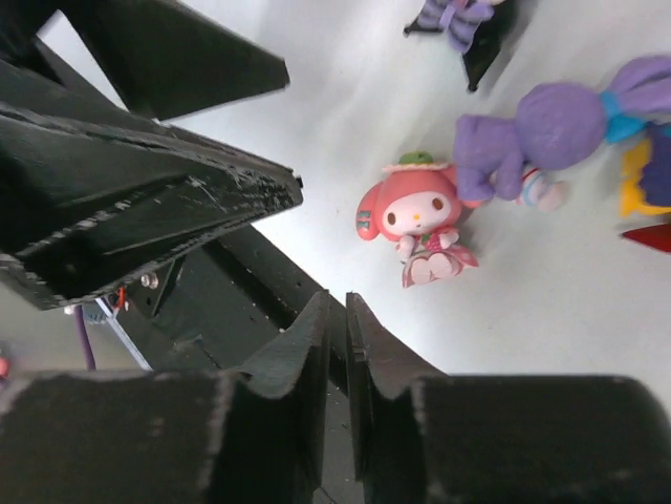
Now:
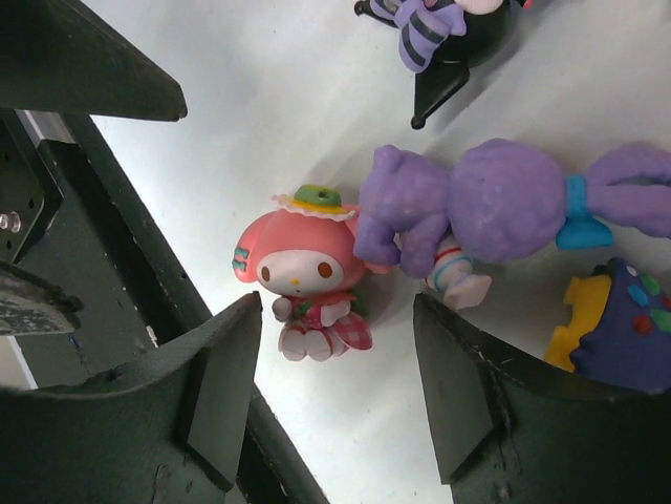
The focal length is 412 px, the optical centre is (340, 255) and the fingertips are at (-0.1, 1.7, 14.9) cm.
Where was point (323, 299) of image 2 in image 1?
[437, 230]
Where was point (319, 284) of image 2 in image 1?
[434, 216]
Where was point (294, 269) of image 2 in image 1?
[414, 207]
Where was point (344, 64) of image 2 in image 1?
[403, 77]
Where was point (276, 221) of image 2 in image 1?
[389, 181]
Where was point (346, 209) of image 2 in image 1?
[438, 164]
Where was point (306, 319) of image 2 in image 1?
[427, 247]
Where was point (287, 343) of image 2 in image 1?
[415, 272]
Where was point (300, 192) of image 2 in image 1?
[403, 158]
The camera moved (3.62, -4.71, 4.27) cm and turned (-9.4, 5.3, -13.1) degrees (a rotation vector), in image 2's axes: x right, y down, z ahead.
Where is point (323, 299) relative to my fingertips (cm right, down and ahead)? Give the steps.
Match in image 1: (437, 230)
Lens distortion: small
With the camera's turn undone = (437, 230) rotated by (9.4, -5.3, 13.1) degrees = (410, 181)
Disparity in y = 181 − 299 = -118 px
Pixels from centre = 181 − 255 = -74 px
Depth = (focal length × move down − pixels from centre × move ahead) ÷ disparity = (412 × (-4.71) − (-74) × 4.27) ÷ (-118) = (-1940.52 − (-315.98)) ÷ (-118) = -1624.54 ÷ (-118) = 13.8 cm
Right of the camera = (x − centre x) × depth ÷ focal length = (323 − 340) × 13.8 ÷ 412 = -0.6 cm
Down from the camera = (y − centre y) × depth ÷ focal length = (299 − 255) × 13.8 ÷ 412 = 1.5 cm
From the fingertips = (right, down, depth) − fingertips = (-0.6, 1.5, 13.8) − (-0.1, 1.7, 14.9) = (-0.5, -0.2, -1.1) cm
Between the fingers? maybe
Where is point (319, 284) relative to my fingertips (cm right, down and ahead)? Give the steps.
Match in image 1: (434, 216)
Lens distortion: small
With the camera's turn undone = (434, 216) rotated by (9.4, -5.3, 13.1) degrees = (411, 166)
Disparity in y = 166 − 284 = -118 px
Pixels from centre = 166 − 255 = -89 px
Depth = (focal length × move down − pixels from centre × move ahead) ÷ disparity = (412 × (-4.71) − (-89) × 4.27) ÷ (-118) = (-1940.52 − (-380.03)) ÷ (-118) = -1560.49 ÷ (-118) = 13.2 cm
Right of the camera = (x − centre x) × depth ÷ focal length = (319 − 340) × 13.2 ÷ 412 = -0.7 cm
Down from the camera = (y − centre y) × depth ÷ focal length = (284 − 255) × 13.2 ÷ 412 = 0.9 cm
From the fingertips = (right, down, depth) − fingertips = (-0.7, 0.9, 13.2) − (-0.1, 1.7, 14.9) = (-0.6, -0.8, -1.7) cm
Between the fingers? no
